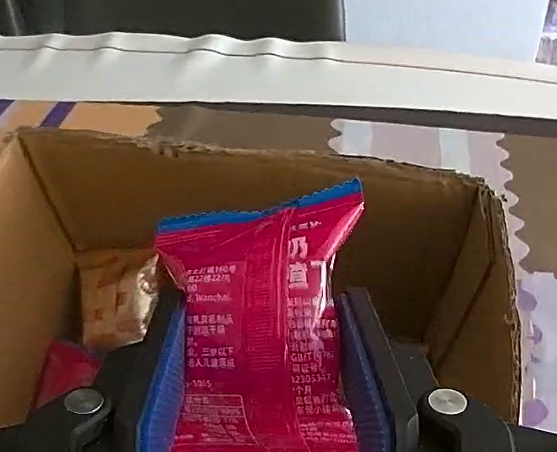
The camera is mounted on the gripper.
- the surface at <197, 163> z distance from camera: 22.8 centimetres
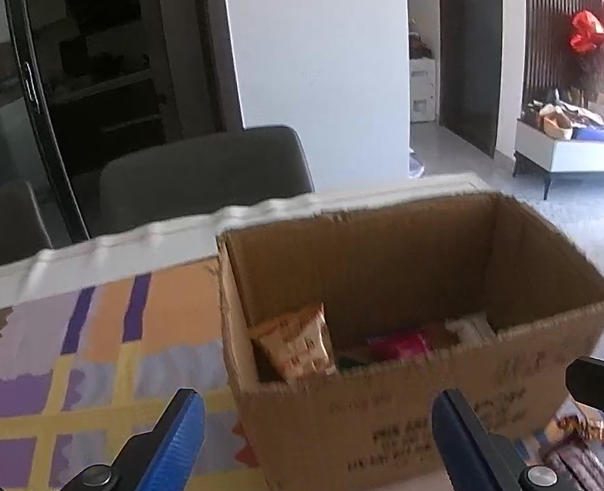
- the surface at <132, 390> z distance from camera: 35.9 centimetres
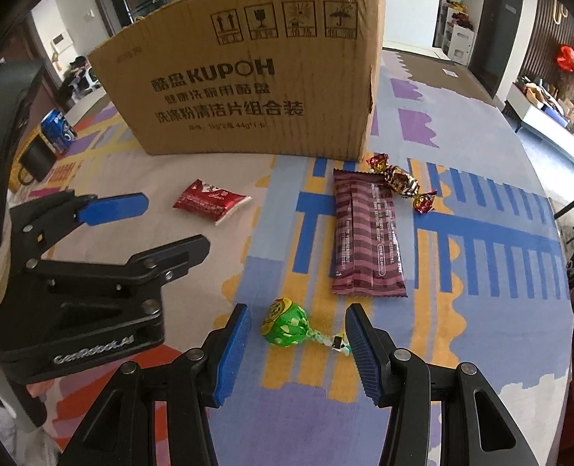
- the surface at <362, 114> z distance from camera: 13.8 centimetres
